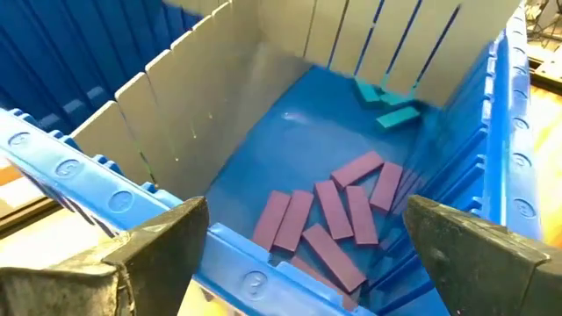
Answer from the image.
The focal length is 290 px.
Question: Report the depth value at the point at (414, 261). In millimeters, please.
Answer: The z-distance from the camera to the point at (414, 261) is 157 mm.

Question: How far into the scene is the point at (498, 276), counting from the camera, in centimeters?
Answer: From where the picture was taken, the point at (498, 276) is about 6.6 cm away.

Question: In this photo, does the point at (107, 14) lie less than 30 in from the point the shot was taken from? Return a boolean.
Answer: true

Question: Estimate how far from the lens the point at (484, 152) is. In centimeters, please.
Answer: The estimated depth of the point at (484, 152) from the camera is 15.5 cm.

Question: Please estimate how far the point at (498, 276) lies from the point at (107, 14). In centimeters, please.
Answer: Between the point at (498, 276) and the point at (107, 14), the distance is 36.3 cm.

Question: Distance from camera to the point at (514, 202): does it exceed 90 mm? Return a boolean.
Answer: true

